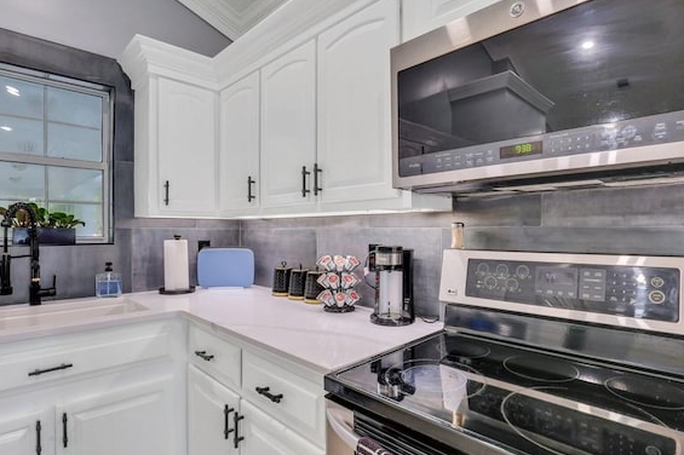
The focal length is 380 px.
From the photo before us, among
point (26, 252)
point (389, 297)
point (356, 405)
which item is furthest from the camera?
point (26, 252)

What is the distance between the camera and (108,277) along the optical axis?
2.08 metres

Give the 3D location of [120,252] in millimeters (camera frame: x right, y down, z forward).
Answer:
(-1264, 143, 2188)

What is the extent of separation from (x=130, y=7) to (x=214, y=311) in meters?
1.88

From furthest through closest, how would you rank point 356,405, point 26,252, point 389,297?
point 26,252 → point 389,297 → point 356,405

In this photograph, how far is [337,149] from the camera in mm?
1485

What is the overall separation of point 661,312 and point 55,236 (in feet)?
8.08

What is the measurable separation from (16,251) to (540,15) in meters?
2.38

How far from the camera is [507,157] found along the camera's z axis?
37.7 inches

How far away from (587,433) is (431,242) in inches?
35.4

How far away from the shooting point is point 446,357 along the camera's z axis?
41.9 inches

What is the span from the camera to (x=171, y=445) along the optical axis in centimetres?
169

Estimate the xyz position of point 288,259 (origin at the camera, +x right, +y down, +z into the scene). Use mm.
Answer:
(-308, 187, 2217)

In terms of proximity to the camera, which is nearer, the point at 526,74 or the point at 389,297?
the point at 526,74

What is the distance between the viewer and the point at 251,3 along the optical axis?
252cm

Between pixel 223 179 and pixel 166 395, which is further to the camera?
pixel 223 179

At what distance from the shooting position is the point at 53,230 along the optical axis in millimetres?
1949

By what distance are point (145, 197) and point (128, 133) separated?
0.46 metres

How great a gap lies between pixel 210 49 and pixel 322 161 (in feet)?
5.27

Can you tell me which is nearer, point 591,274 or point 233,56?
point 591,274

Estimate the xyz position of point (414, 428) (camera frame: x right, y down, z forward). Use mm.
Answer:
(140, 389, 728)

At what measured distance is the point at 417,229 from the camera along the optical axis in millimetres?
1548

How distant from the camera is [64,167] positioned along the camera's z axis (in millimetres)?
2089
